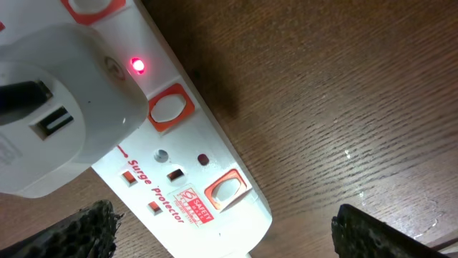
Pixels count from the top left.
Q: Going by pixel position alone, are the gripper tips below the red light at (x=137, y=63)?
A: yes
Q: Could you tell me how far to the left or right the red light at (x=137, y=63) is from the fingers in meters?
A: 0.040 m to the left
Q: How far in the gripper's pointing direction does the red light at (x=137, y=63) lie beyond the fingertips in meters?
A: 0.034 m
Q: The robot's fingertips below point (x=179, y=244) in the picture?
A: no
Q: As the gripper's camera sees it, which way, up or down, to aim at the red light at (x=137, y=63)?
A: up
